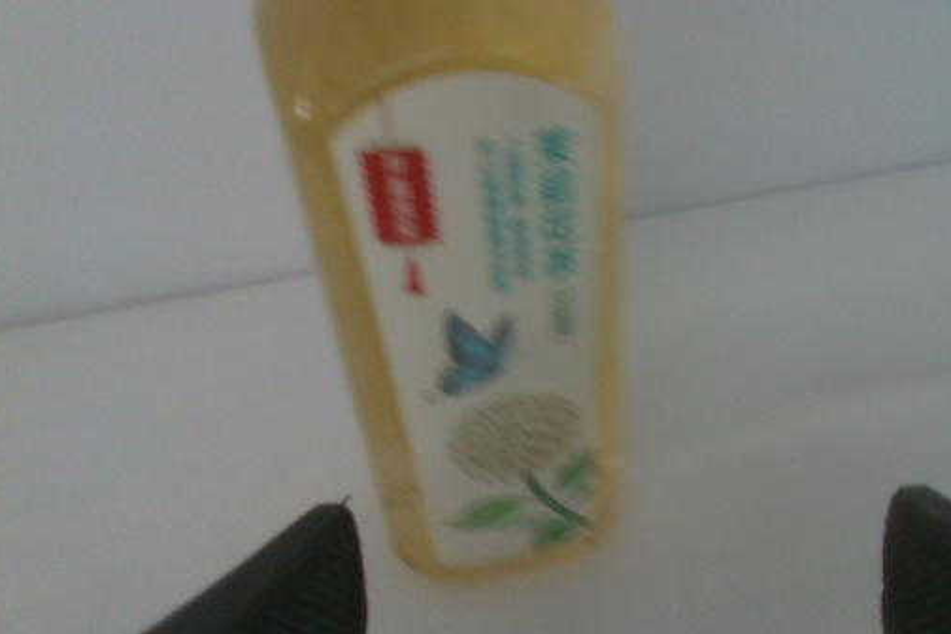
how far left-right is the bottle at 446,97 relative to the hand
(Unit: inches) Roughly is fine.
It comes to 1 inch to the left.

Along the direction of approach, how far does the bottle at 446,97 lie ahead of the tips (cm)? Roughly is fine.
3 centimetres along the approach axis.

